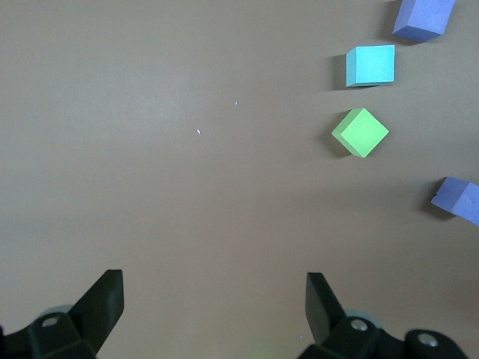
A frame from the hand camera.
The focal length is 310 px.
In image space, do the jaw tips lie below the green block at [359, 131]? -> Yes.
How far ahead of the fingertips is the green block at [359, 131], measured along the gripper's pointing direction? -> ~0.372 metres.
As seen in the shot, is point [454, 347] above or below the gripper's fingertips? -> Below.
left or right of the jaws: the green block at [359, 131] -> Right.
